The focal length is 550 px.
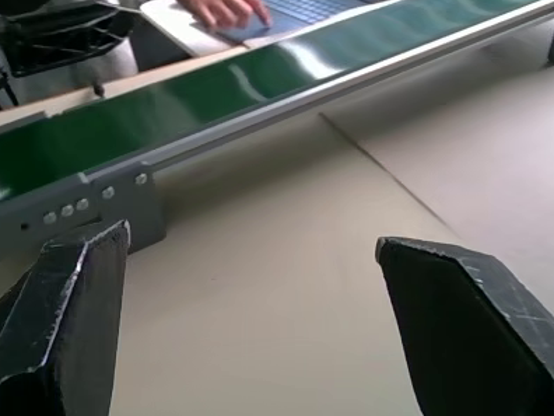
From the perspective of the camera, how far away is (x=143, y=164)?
0.33 m

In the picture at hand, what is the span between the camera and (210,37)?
831mm

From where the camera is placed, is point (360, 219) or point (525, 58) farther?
point (525, 58)

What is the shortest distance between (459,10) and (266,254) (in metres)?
0.27

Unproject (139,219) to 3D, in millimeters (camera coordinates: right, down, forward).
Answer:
(-87, 7, 346)

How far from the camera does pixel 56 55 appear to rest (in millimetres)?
298

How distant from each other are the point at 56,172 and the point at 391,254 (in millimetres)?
262

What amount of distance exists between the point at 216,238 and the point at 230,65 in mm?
134

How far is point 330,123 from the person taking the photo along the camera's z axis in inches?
17.93

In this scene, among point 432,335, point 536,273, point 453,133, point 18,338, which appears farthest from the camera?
point 453,133

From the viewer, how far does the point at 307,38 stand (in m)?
0.44

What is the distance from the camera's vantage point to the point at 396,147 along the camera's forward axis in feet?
1.40

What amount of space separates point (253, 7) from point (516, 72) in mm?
416

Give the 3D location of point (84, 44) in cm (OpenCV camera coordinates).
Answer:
(-10.9, -9.4, 30.8)

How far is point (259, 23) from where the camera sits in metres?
0.83

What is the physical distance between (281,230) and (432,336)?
27.9 centimetres

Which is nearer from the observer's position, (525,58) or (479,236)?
(479,236)

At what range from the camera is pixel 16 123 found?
0.35m

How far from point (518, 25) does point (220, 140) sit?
281 millimetres

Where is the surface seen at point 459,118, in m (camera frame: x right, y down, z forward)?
(0.141, -0.070, 0.451)

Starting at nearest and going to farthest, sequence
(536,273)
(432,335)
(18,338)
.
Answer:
(18,338) → (432,335) → (536,273)

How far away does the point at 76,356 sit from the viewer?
0.07 metres

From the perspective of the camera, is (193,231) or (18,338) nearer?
(18,338)
